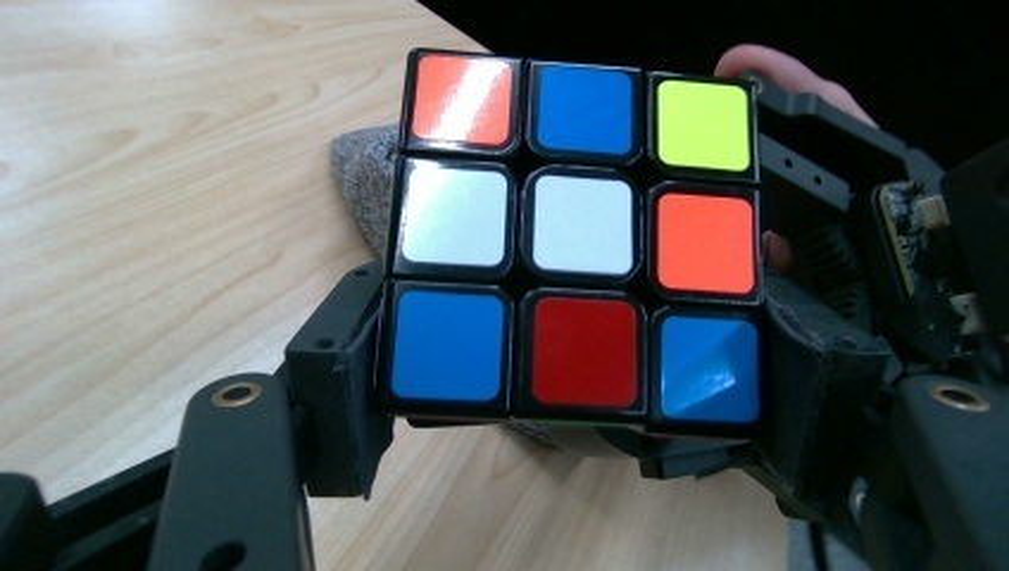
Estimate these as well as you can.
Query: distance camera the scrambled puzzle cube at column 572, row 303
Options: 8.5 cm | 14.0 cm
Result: 8.5 cm
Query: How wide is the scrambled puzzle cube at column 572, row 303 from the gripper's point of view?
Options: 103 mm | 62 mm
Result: 62 mm
